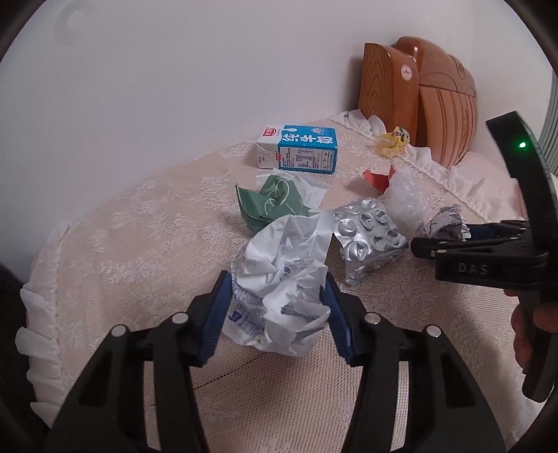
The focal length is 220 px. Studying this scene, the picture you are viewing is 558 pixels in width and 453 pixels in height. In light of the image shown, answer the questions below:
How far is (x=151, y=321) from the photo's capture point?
0.153m

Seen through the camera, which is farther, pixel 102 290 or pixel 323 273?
pixel 102 290

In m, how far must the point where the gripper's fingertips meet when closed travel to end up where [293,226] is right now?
0.037

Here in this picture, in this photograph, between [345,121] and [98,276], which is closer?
[98,276]

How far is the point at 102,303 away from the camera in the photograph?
6.22 inches

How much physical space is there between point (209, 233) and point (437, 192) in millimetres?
317

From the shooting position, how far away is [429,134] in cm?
40.4

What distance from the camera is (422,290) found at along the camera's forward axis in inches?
6.28

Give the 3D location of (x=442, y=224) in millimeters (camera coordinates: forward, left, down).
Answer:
(144, -145, -2)

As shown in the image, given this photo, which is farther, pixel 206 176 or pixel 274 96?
pixel 274 96

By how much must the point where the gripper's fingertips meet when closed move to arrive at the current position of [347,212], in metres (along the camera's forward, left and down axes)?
(0.053, -0.064, -0.047)

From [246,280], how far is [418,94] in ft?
1.814

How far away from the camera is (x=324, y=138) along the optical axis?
0.261 metres

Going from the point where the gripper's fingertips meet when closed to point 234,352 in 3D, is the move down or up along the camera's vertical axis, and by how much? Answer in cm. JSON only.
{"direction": "down", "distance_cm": 5.9}

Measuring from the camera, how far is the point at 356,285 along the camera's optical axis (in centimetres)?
17.2

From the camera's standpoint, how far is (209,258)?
0.198 meters

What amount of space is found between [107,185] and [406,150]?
0.503m

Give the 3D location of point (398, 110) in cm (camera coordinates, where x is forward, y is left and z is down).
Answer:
(34.1, -25.5, -24.1)

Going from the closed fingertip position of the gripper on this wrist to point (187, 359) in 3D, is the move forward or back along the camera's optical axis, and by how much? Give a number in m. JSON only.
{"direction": "back", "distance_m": 0.072}

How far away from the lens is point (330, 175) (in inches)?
10.88

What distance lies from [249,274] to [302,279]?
0.100 ft

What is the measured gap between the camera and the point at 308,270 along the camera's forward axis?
0.399 ft

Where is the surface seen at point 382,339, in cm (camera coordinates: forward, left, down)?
(6.1, -3.8, 4.0)

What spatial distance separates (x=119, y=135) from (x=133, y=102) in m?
0.051

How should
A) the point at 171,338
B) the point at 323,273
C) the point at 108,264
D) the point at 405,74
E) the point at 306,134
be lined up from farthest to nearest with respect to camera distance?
the point at 405,74 → the point at 306,134 → the point at 108,264 → the point at 323,273 → the point at 171,338

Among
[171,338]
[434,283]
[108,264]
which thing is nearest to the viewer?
[171,338]

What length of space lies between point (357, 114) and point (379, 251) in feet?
1.243
